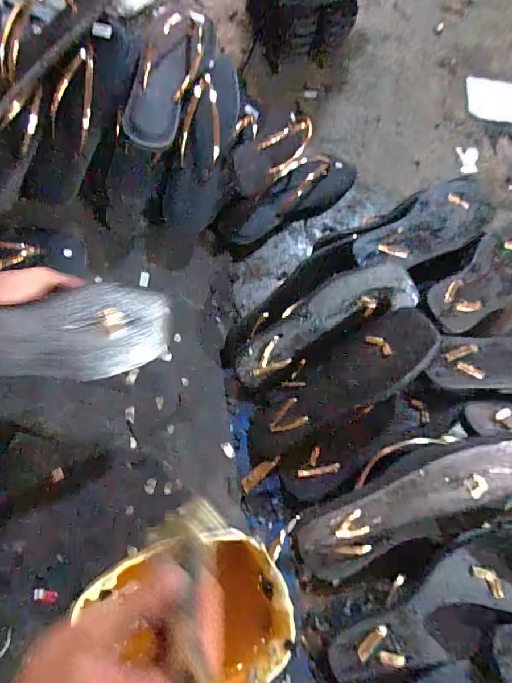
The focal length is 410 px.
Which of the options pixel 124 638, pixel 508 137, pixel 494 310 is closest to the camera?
pixel 124 638

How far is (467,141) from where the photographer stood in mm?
829

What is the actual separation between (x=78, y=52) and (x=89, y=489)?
0.542 meters

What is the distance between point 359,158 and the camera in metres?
0.789

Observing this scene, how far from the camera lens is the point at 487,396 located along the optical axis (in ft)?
1.820

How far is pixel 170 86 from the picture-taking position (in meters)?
0.537

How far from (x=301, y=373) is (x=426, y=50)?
87.5 centimetres

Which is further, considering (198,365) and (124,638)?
(198,365)

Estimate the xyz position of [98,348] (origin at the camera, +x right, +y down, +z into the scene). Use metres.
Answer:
(-0.153, 0.006, 0.366)

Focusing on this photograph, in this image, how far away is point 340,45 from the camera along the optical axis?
854 millimetres

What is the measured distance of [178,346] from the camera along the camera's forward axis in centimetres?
55.2

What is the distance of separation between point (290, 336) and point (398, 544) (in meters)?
0.260

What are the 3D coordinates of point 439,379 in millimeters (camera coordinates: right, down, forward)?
(200, 44, 518)

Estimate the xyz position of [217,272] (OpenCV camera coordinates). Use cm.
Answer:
(-6.9, -10.7, 63.2)

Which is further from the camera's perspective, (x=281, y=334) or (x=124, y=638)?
(x=281, y=334)

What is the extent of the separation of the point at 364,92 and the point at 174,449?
77.8 cm

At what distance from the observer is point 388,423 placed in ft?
1.685

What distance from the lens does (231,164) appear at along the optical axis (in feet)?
2.021

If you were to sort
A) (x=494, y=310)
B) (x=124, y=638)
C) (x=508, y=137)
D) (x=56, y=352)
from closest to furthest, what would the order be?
(x=124, y=638) < (x=56, y=352) < (x=494, y=310) < (x=508, y=137)

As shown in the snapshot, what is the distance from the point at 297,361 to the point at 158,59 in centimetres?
45.6

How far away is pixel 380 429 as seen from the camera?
0.513 m

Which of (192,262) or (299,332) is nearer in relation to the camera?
(299,332)

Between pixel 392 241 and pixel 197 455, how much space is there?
375 millimetres
